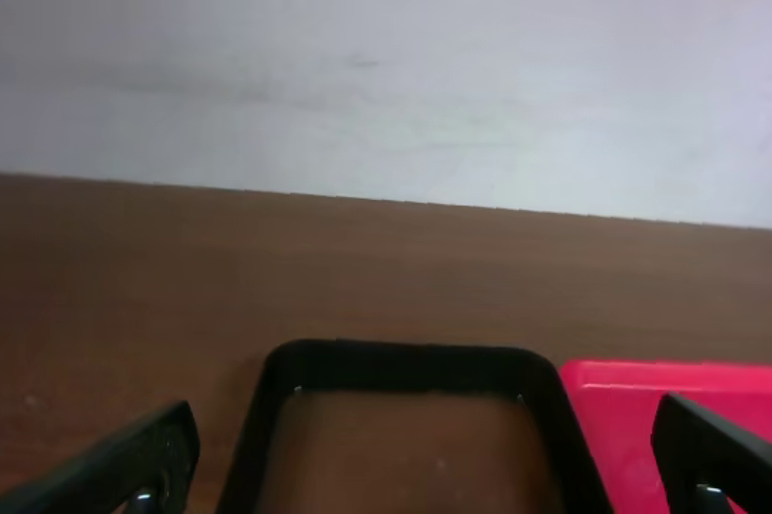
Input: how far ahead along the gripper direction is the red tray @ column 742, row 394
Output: Roughly 0.21 m.
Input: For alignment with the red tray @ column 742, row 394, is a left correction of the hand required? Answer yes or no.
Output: No
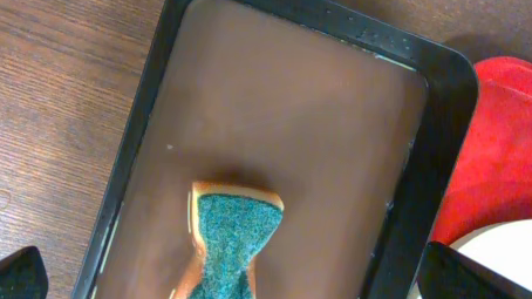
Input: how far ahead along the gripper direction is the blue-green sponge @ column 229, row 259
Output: Roughly 0.10 m.
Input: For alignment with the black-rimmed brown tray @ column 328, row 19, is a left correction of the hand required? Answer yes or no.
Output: No
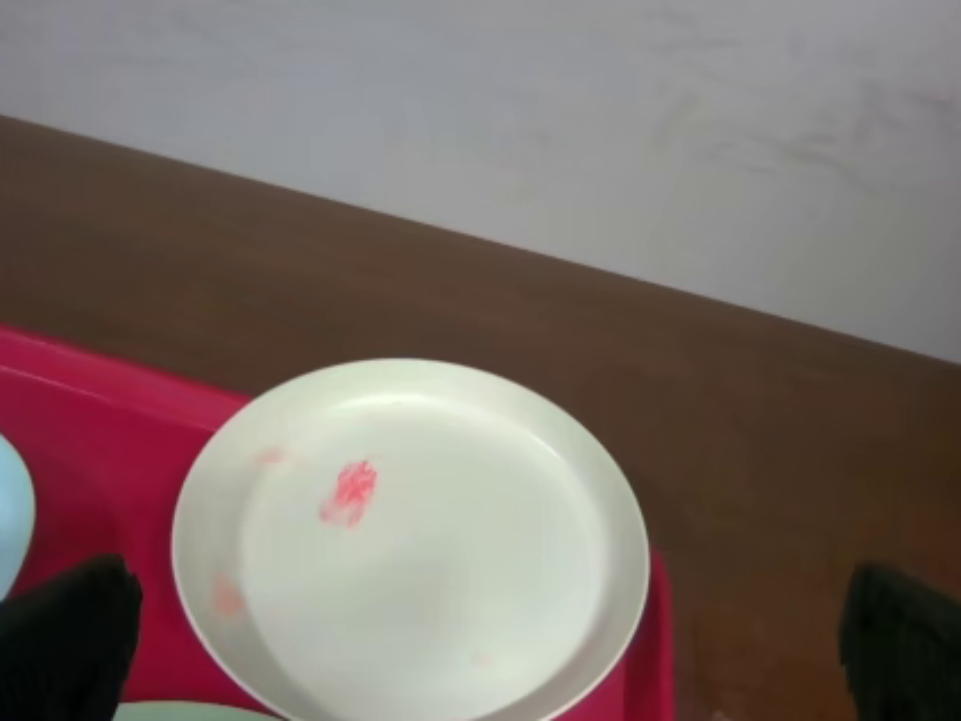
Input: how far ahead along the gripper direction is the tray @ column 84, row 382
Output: Roughly 0.25 m.
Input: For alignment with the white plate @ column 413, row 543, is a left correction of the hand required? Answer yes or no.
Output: Yes
